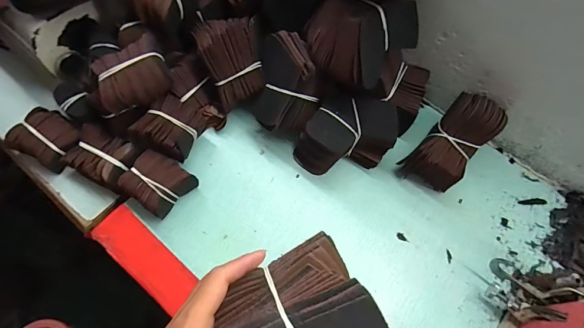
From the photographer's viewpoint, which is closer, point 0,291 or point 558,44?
point 558,44

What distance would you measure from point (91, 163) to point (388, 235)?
46.5 centimetres

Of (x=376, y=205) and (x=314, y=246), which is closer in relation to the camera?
(x=314, y=246)

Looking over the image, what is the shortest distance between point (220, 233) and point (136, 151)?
0.179 m

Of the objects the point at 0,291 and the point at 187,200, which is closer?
the point at 187,200

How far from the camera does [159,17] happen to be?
51.2 centimetres

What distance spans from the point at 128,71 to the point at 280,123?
224mm

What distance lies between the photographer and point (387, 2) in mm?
461

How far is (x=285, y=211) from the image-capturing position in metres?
0.550

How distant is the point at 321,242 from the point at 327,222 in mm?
248

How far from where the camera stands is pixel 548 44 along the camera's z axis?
50.0cm

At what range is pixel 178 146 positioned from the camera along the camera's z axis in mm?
525

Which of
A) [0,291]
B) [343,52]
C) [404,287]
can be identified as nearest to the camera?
[343,52]

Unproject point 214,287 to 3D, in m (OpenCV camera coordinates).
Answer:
(-0.056, 0.089, 0.253)

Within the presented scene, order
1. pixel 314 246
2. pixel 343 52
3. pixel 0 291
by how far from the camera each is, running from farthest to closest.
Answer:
pixel 0 291
pixel 343 52
pixel 314 246

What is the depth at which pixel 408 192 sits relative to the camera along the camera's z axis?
1.862 feet

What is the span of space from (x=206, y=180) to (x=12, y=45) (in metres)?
0.503

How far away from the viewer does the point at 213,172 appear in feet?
1.878

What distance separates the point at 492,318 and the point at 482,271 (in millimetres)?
64

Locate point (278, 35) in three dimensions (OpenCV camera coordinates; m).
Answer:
(-0.020, -0.191, 0.522)

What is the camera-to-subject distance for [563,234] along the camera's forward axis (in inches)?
21.43

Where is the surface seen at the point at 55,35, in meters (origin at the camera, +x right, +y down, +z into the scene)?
(-0.372, -0.202, 0.552)

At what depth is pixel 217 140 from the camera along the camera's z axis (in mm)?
598
